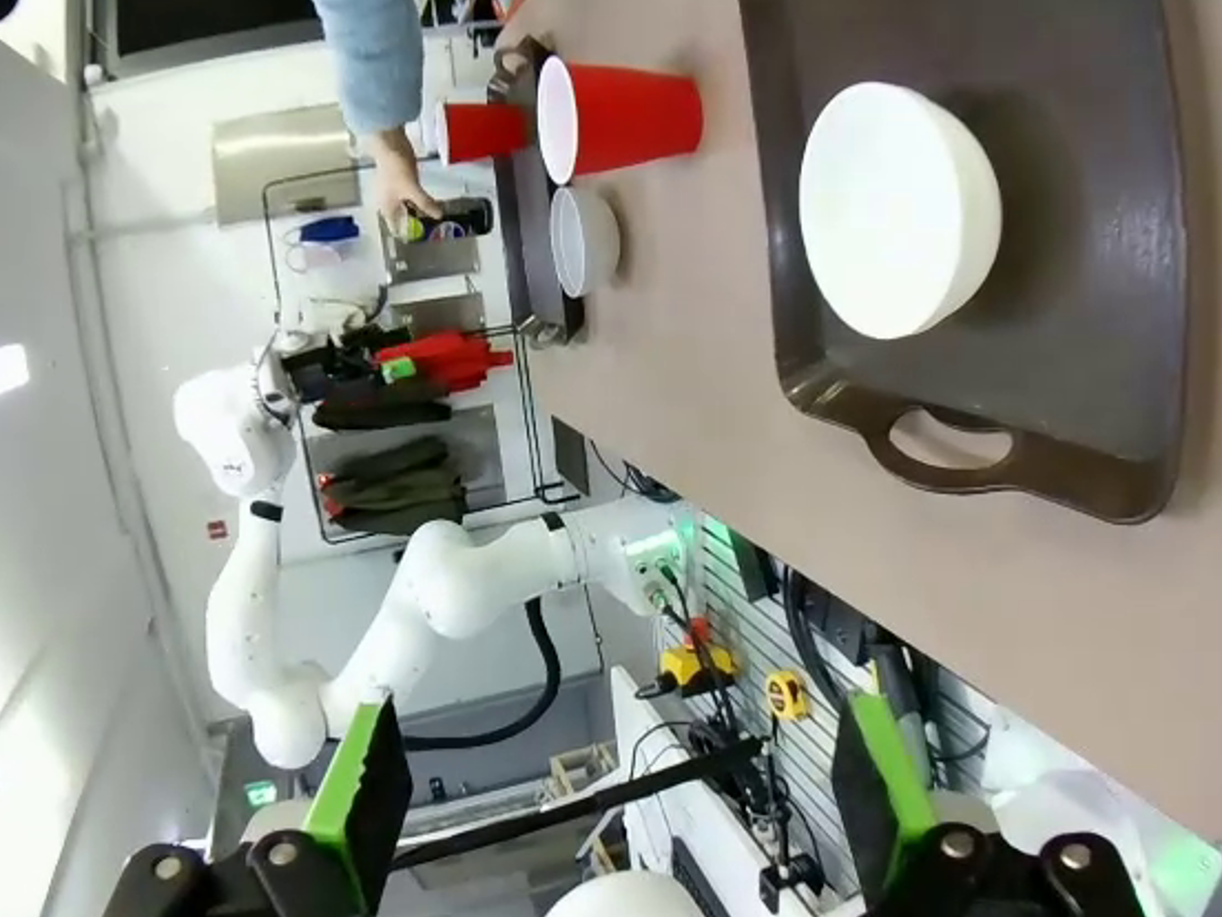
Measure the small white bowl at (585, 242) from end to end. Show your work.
True size: about 10.1 cm
Opposite edges: (584, 191), (584, 293)
Apparent size = 293 - 191 = 102 px
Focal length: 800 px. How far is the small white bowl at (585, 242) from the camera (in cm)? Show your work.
Depth = focal length * true size / apparent size = 800 * 10.1 / 102 = 79.2 cm
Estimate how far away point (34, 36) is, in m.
2.66
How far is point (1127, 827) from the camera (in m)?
0.43
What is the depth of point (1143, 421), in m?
0.27
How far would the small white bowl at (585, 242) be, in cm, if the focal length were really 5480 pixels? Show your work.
Depth = focal length * true size / apparent size = 5480 * 10.1 / 102 = 542.6 cm
